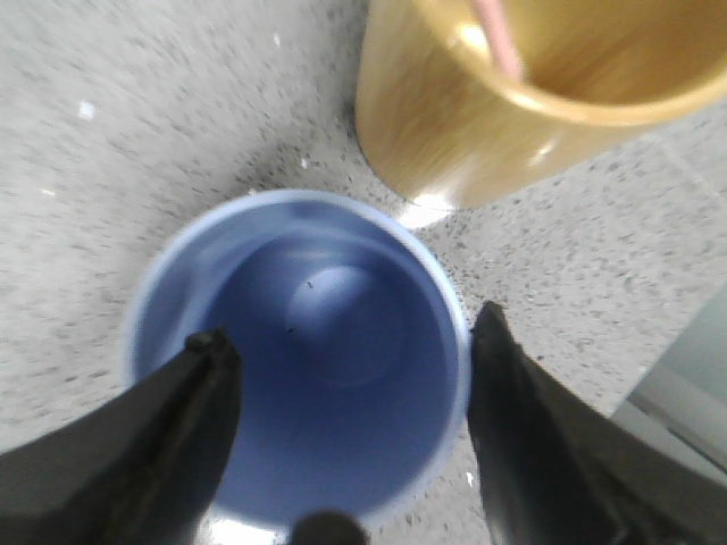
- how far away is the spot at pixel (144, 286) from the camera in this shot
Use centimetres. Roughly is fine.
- It's 13 centimetres away.
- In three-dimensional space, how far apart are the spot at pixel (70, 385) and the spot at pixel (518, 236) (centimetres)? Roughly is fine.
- I'd say 19 centimetres.
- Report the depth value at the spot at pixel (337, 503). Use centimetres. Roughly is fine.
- Maybe 13 centimetres.
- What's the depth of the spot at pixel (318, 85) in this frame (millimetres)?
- About 237 millimetres from the camera.
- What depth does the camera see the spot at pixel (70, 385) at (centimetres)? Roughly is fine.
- Looks like 23 centimetres.
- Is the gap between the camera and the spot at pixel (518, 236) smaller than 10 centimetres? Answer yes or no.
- no
